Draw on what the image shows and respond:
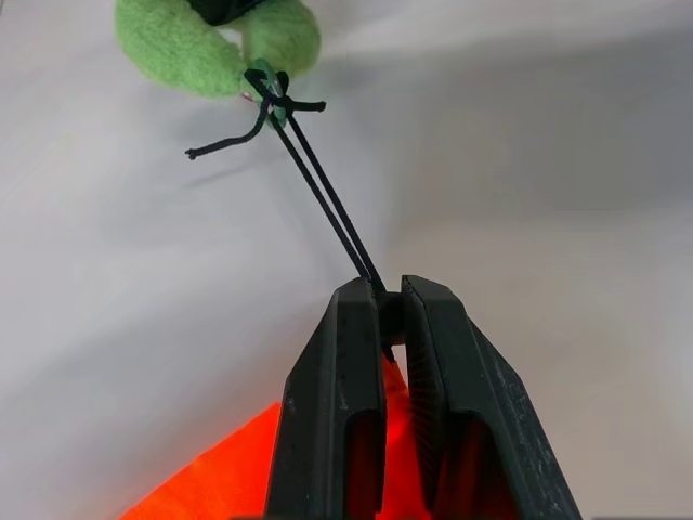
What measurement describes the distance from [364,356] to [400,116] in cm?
10.5

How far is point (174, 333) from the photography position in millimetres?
127

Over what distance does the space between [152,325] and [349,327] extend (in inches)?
3.22

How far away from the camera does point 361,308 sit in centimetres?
8.0

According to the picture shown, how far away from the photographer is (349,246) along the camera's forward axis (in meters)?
0.127

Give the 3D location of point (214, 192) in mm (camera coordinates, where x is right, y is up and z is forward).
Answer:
(-45, 24, 148)

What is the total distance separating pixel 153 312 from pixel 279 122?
0.073 meters

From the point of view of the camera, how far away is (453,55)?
0.524ft

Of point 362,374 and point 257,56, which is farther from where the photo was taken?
point 257,56

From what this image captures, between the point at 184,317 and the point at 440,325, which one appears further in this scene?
the point at 184,317

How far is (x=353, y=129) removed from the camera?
0.148 meters

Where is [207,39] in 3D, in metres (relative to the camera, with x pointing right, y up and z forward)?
(-0.043, 0.069, 0.132)

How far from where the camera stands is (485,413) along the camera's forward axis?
61 mm

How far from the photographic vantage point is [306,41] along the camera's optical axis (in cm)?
14.9

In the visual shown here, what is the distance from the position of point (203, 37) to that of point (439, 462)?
0.440 ft

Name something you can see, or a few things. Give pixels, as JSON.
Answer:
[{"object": "black cord", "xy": [325, 200]}]

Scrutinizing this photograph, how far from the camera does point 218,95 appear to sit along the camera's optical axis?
138 millimetres
